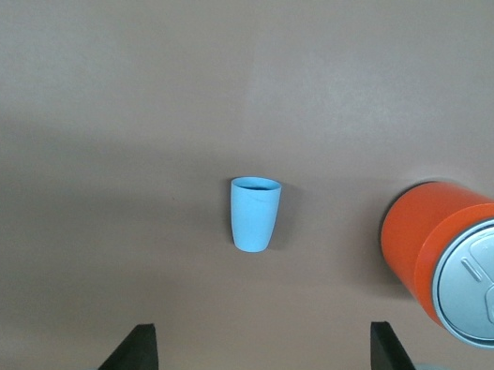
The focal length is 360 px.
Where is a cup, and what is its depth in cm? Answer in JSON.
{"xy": [255, 214], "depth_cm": 53.9}
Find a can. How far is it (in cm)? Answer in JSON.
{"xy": [473, 261], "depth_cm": 41.1}
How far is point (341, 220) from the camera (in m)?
0.61
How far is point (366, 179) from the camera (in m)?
0.60
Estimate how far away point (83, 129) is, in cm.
58.1
